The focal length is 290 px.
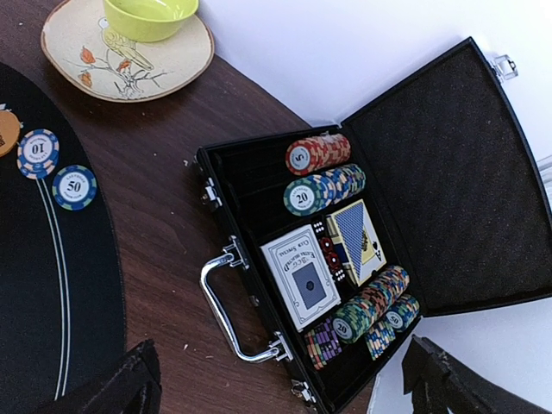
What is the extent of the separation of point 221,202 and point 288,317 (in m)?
0.117

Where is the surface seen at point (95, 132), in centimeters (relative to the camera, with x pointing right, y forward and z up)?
(-17.4, 23.2, 6.8)

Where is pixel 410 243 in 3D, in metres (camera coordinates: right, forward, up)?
(0.172, 0.361, -0.052)

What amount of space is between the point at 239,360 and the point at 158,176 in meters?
0.188

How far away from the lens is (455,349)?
313mm

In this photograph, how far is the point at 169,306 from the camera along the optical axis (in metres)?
0.226

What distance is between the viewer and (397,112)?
0.323m

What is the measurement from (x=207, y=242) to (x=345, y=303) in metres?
0.163

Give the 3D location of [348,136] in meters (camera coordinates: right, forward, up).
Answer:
(0.090, 0.371, 0.089)

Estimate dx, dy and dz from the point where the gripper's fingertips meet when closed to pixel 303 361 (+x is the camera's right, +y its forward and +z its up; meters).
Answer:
(0.019, 0.149, -0.089)

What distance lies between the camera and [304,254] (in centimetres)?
28.5

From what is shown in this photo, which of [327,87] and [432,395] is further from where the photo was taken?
[327,87]

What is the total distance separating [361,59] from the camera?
0.308m

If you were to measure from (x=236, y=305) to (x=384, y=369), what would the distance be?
0.829 feet

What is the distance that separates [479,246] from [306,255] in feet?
0.691

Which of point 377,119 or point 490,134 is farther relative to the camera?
point 377,119

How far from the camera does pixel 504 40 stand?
0.213 metres

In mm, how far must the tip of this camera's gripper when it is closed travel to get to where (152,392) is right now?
49

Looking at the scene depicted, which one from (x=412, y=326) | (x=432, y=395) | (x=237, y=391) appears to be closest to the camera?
(x=432, y=395)

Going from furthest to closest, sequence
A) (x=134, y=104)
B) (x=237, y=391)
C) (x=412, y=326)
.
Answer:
(x=412, y=326) → (x=134, y=104) → (x=237, y=391)

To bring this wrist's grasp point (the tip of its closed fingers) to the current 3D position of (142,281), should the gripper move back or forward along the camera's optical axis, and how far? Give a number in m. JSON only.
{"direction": "forward", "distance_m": 0.129}

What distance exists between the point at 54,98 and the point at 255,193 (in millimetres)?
229

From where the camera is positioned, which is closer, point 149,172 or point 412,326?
point 149,172

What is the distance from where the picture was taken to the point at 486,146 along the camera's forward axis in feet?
0.843

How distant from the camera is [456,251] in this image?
31.5cm

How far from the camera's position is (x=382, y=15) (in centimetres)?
25.4

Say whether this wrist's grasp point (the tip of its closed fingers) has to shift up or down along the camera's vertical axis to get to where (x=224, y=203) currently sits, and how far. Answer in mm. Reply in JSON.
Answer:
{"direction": "up", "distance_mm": 56}
